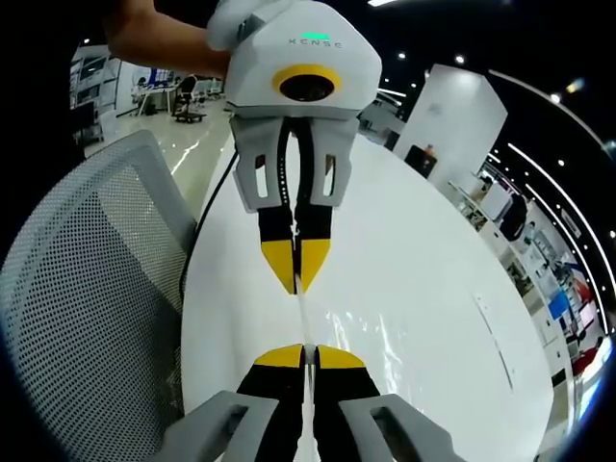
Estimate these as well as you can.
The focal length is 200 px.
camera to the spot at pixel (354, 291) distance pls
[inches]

I'd estimate 11.3in.

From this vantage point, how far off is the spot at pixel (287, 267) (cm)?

Looks like 16.2cm.

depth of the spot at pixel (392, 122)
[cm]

Close to 387.7cm.

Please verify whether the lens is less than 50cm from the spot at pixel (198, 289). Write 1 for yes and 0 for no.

1

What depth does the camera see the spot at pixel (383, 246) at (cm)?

39.5cm or so.

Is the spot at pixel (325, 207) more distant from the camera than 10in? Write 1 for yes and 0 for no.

0

